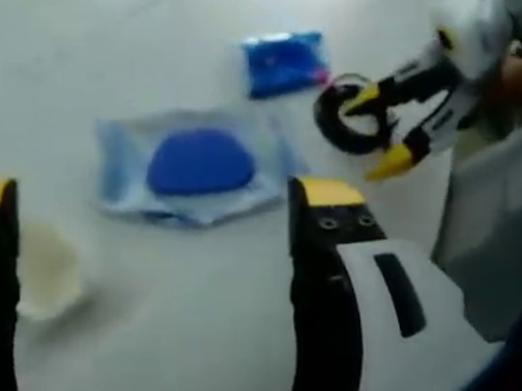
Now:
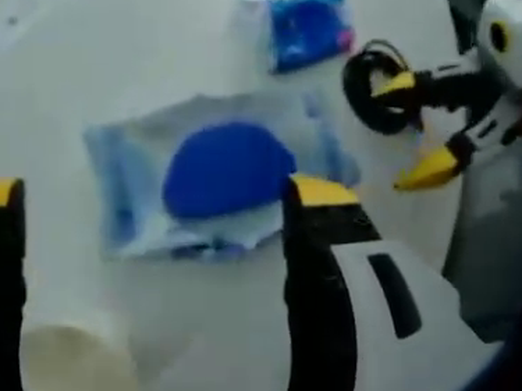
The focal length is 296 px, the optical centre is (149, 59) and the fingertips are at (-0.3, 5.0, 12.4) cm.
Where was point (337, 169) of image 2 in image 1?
[290, 168]
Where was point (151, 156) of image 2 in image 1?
[140, 147]
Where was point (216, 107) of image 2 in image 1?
[194, 117]
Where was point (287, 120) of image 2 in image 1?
[251, 130]
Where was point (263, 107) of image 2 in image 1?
[233, 120]
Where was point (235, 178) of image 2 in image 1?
[202, 168]
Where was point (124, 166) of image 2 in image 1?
[120, 151]
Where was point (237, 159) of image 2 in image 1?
[205, 154]
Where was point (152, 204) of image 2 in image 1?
[137, 181]
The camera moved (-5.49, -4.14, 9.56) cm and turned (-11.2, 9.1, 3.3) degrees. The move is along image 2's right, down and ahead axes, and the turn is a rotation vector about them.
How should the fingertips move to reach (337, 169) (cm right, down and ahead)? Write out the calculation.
Match in image 1: (290, 168)
Lens distortion: too large to triangulate
Depth ~ 20.2 cm
Right of the camera ~ 16.0 cm
Down from the camera ~ 9.3 cm
From the fingertips = (right, down, depth) - fingertips = (16.0, 9.3, 20.2) - (-0.3, 5.0, 12.4) = (16.3, 4.3, 7.8) cm
If I closed now, would that point be between the fingertips? no
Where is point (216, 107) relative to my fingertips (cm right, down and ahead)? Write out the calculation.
Match in image 1: (194, 117)
Lens distortion: small
Without the rotation = (194, 117) rotated by (11.2, -9.1, -3.3) degrees = (148, 57)
Shift in x = 148 - 216 = -68 px
Pixels from centre = 148 - 149 = -1 px
Depth = (focal length * move right - pixels from centre * move ahead) / shift = (296 * (-5.49) - (-1) * 9.56) / (-68) = (-1625.04 - (-9.56)) / (-68) = -1615.48 / (-68) = 23.8 cm
Right of the camera ~ 5.5 cm
Down from the camera ~ 4.0 cm
From the fingertips = (right, down, depth) - fingertips = (5.5, 4.0, 23.8) - (-0.3, 5.0, 12.4) = (5.8, -1.0, 11.4) cm
If I closed now, would that point be between the fingertips? no
